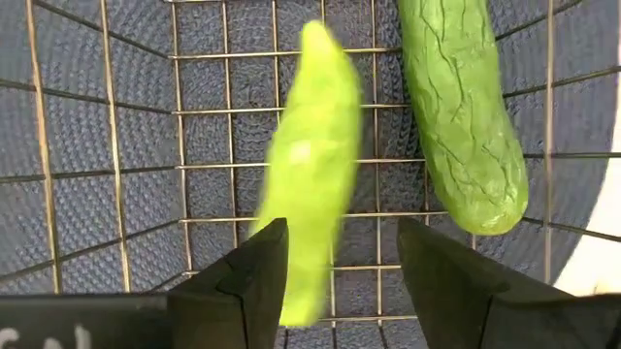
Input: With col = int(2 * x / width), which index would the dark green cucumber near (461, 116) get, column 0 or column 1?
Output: column 1
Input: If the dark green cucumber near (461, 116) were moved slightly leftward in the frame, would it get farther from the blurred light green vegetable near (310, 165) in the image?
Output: no
